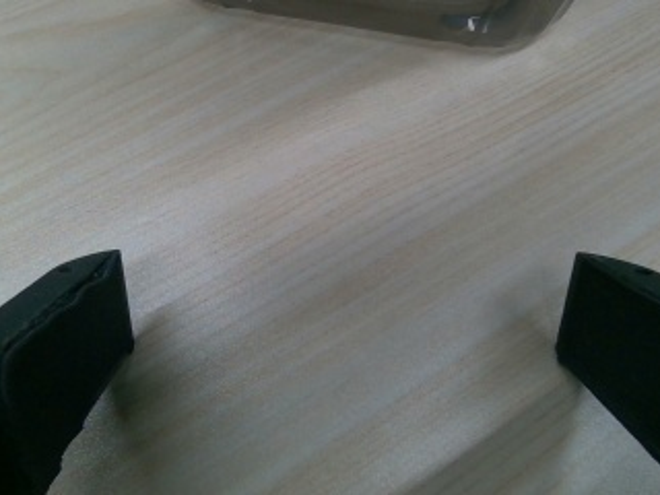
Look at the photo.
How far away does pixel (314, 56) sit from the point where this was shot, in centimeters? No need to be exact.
about 14cm
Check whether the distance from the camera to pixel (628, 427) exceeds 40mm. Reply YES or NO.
YES
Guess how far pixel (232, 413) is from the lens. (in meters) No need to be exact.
about 0.10m
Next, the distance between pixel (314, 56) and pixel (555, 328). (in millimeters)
about 103mm
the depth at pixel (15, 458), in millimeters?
about 56mm
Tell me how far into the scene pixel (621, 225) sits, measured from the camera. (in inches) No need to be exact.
about 5in
